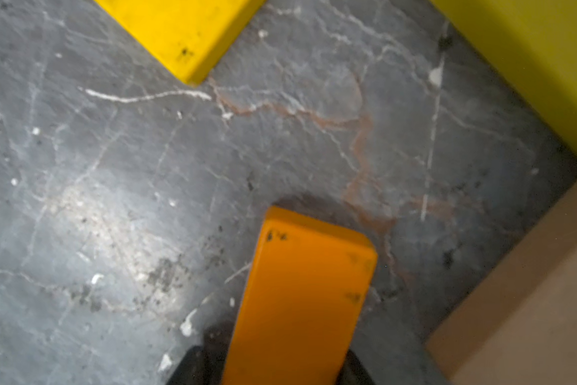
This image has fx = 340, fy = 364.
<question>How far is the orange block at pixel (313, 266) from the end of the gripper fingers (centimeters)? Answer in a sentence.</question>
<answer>The straight-line distance between the gripper tips and the orange block is 3.5 cm.</answer>
